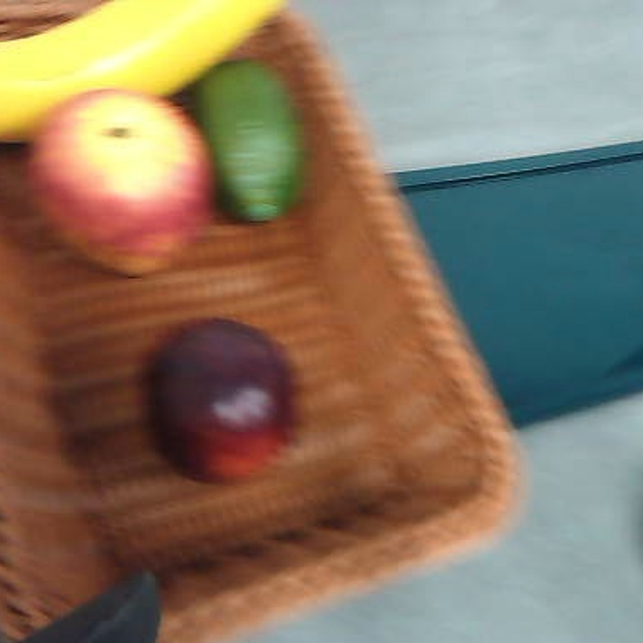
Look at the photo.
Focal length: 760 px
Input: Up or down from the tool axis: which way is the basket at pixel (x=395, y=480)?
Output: down
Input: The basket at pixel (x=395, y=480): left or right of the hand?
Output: left
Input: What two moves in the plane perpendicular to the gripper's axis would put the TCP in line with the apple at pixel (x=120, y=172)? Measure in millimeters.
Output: left by 121 and up by 51
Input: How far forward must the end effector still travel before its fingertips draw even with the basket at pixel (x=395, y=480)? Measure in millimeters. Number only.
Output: 213
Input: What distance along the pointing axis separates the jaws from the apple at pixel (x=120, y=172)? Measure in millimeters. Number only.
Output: 211
